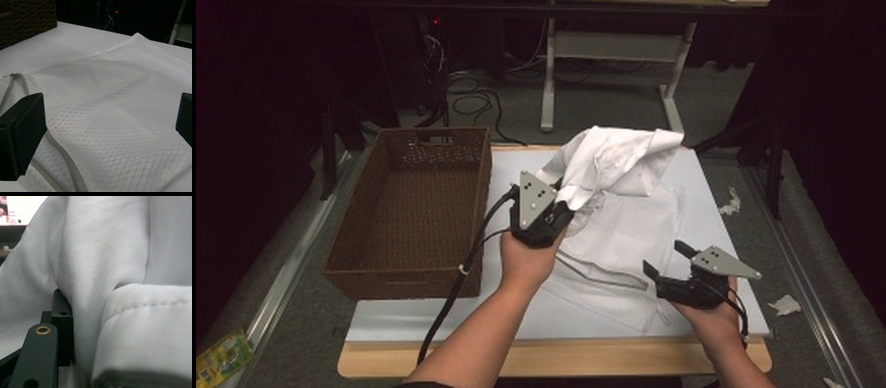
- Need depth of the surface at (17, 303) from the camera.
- Its depth is about 14.2 cm.
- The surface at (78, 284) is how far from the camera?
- Around 9.0 cm.
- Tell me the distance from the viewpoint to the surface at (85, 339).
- It's roughly 8.6 cm from the lens.
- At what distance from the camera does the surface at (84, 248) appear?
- It's 9.7 cm away.
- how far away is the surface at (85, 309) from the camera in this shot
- Approximately 8.7 cm.
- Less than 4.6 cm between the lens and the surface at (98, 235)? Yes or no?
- No
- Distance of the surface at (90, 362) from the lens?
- That's 8.6 cm.
